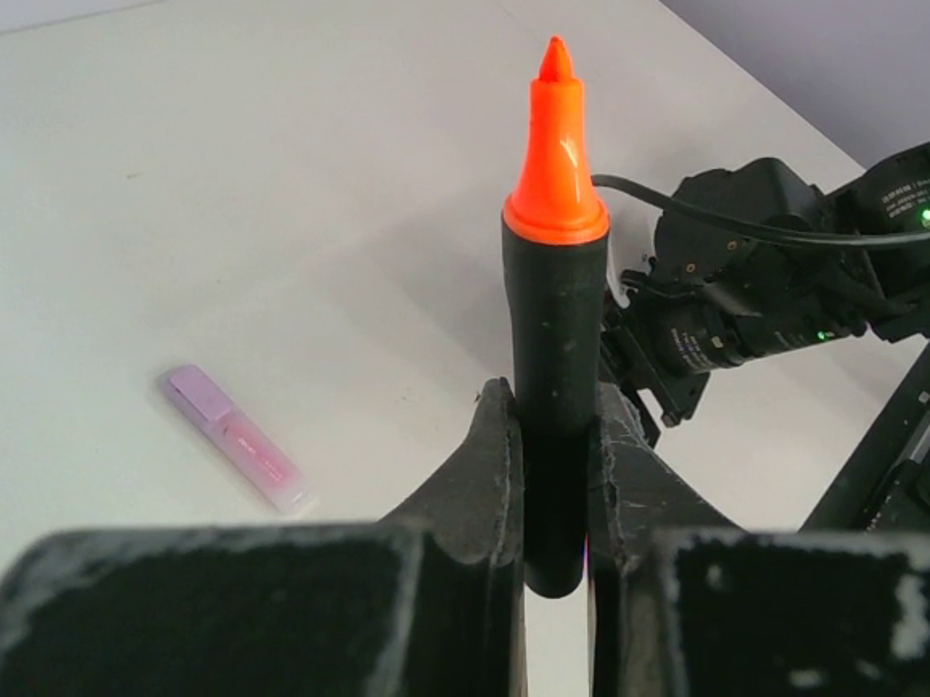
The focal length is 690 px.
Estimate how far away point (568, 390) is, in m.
0.11
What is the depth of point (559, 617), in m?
0.09
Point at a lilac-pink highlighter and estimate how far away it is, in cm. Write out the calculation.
Location: (193, 391)
Edge pixels: (173, 371), (302, 504)
Apparent size = √((302 − 173)² + (504 − 371)²) = 185 px
True size ≈ 11.7 cm
Distance = focal length × true size ÷ apparent size = 690 × 11.7 ÷ 185 = 43.6 cm
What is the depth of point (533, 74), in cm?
72.3
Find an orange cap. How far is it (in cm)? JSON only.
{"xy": [554, 206], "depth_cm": 9.4}
